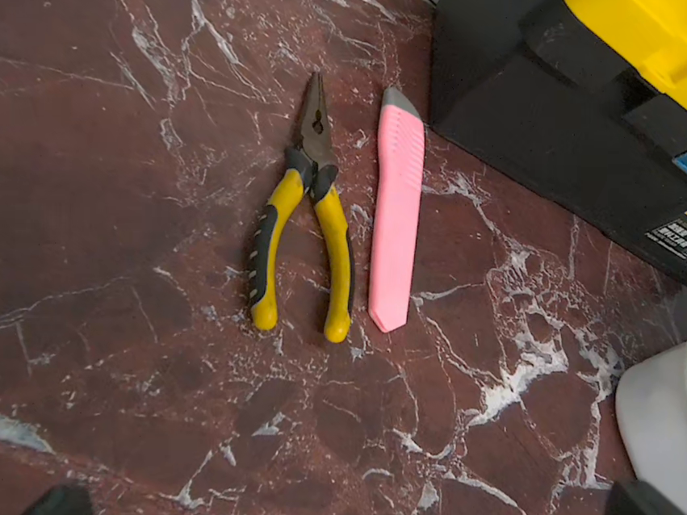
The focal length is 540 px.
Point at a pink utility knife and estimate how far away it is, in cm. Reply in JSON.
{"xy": [400, 134], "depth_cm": 35.6}
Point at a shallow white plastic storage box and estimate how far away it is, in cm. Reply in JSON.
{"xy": [668, 444], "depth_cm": 33.8}
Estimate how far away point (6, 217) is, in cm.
22.0
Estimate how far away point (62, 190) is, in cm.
23.6
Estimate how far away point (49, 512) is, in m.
0.083
